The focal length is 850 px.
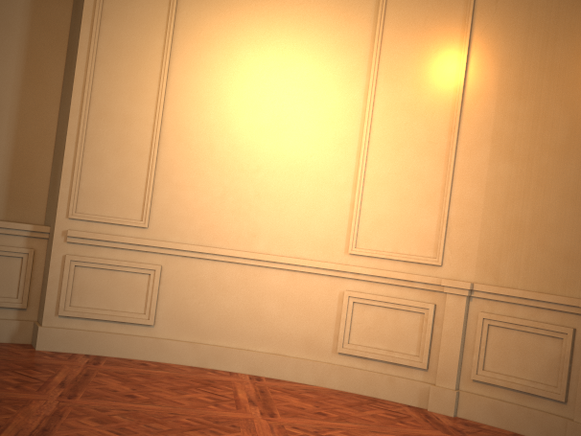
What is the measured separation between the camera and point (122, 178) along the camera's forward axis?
6340 millimetres

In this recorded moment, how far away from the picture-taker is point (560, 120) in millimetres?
5255

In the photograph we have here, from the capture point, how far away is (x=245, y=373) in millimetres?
6221

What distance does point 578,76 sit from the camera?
17.0 feet

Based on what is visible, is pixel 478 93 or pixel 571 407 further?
pixel 478 93

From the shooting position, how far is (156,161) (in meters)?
6.36

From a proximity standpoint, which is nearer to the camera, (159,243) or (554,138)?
(554,138)

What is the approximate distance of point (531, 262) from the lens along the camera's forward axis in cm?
530

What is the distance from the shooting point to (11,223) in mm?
6342

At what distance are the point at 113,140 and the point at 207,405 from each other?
7.52 feet

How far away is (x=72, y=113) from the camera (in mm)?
6277

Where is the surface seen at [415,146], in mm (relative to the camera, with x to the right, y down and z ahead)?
(874, -502, 5903)

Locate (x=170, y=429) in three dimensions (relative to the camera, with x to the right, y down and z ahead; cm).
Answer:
(-60, 107, 432)

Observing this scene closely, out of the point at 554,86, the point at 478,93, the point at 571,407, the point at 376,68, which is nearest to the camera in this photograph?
the point at 571,407

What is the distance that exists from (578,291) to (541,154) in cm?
91

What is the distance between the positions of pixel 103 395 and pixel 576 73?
11.3 feet

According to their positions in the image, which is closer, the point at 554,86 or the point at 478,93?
the point at 554,86

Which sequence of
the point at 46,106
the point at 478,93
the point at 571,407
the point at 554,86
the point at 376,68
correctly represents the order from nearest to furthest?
the point at 571,407 → the point at 554,86 → the point at 478,93 → the point at 376,68 → the point at 46,106

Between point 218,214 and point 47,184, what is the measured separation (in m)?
1.43

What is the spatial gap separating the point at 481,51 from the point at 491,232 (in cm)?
123

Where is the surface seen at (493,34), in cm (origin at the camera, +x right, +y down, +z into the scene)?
(136, -123, 565)

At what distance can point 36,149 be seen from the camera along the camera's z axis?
264 inches

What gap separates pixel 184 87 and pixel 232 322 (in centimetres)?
178
